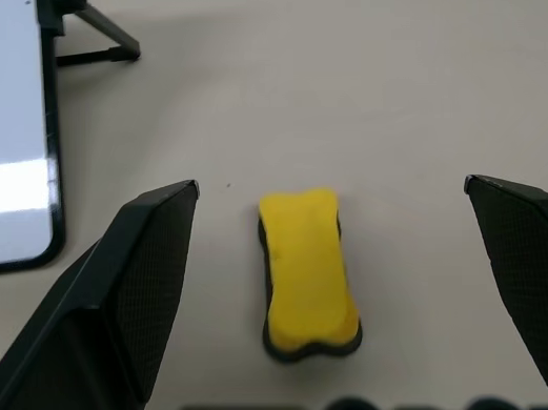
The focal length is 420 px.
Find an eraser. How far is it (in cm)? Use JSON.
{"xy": [306, 270], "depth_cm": 17.0}
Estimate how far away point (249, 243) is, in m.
0.20
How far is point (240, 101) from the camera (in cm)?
27.7
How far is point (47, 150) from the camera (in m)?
0.20
